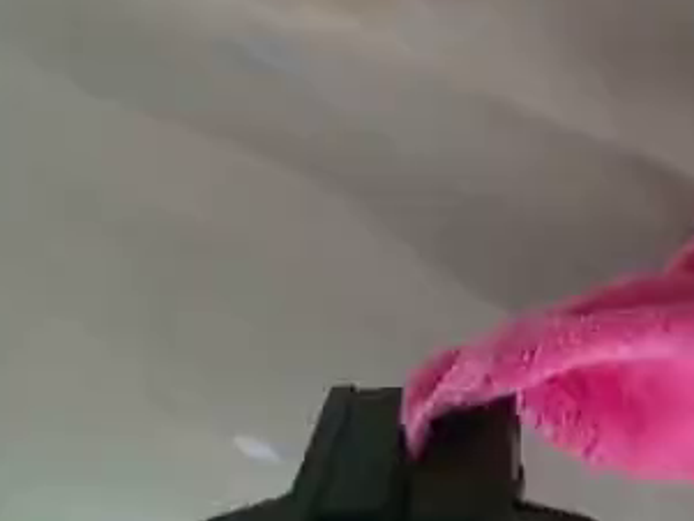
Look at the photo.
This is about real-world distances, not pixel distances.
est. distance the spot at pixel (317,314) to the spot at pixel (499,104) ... 110 millimetres
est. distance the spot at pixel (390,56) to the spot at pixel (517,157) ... 52 millimetres
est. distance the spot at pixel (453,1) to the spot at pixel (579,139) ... 59 millimetres
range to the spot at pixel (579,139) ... 275 millimetres
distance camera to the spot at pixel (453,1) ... 265 millimetres
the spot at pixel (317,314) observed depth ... 340 millimetres
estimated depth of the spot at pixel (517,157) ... 284 millimetres
